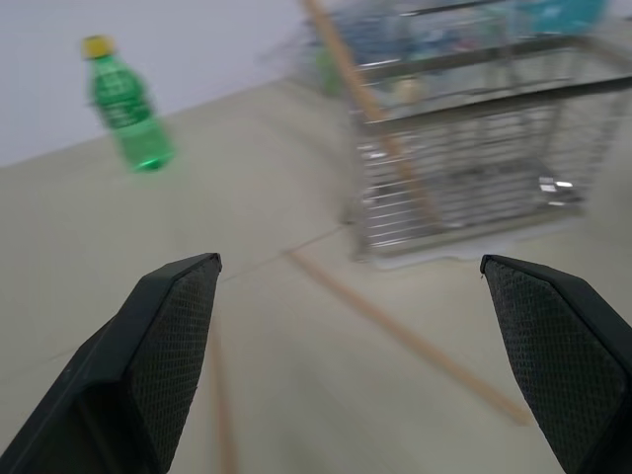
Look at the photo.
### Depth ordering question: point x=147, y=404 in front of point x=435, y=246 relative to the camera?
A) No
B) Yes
B)

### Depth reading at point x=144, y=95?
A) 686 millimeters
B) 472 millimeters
B)

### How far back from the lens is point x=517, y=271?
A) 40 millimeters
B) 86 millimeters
B)

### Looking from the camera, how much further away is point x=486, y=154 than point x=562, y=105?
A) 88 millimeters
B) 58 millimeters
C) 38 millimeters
B)

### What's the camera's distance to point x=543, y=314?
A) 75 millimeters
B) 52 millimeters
A)

